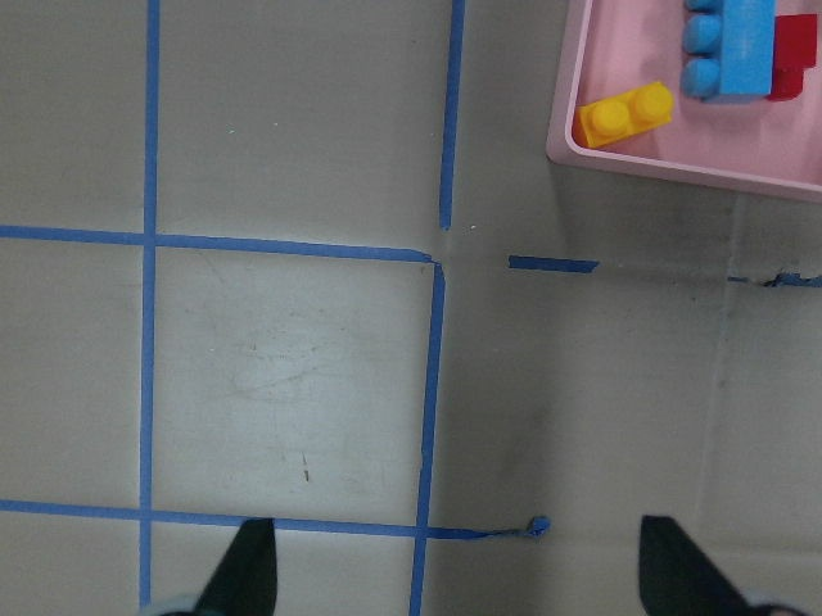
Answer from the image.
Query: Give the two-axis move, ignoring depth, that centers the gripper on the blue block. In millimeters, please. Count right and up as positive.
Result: 217, 229
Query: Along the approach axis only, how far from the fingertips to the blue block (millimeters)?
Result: 306
